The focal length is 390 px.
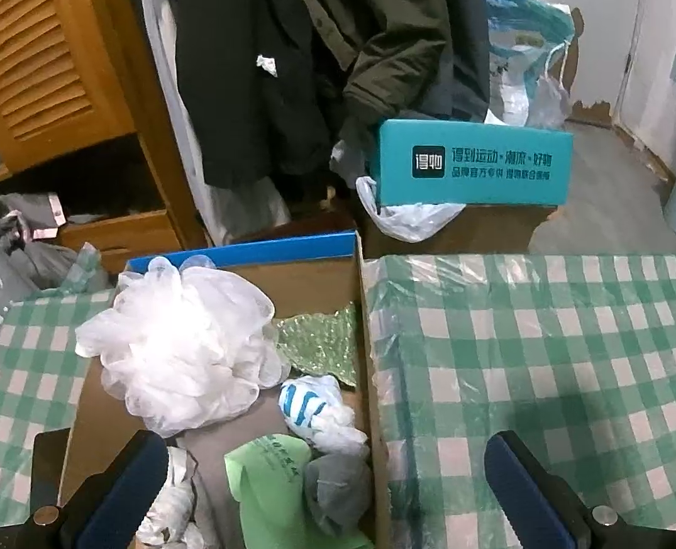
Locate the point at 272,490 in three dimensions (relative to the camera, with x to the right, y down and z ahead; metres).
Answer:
(-0.044, 0.146, 0.229)

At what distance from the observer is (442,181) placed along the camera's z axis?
0.570 m

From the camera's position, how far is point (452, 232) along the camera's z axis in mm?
649

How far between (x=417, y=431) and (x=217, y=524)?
0.180 m

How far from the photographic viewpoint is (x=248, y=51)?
499 millimetres

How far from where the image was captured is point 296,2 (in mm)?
472

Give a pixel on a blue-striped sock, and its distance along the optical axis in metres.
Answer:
(317, 410), 0.286 metres

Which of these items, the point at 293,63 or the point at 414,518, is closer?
the point at 414,518

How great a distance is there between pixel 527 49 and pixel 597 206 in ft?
2.810

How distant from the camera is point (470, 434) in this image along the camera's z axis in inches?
12.01

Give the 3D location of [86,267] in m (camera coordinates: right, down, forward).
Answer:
(-0.454, -0.025, 0.593)

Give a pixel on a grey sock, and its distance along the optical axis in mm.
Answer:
(336, 492), 231 mm

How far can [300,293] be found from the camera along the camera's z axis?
37.1 centimetres

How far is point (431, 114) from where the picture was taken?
57.0cm

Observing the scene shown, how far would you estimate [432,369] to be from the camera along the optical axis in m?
0.345

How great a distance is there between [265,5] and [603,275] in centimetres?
60.3

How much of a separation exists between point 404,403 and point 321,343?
0.302ft

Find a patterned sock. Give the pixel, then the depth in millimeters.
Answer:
(166, 533), 223 millimeters

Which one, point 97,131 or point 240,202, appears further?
point 240,202

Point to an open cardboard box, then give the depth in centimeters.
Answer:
[380,463], 21.5 centimeters

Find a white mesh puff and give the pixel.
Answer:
(185, 344)

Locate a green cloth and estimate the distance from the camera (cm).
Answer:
(277, 494), 22.8 cm

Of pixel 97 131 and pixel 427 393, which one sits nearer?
pixel 427 393
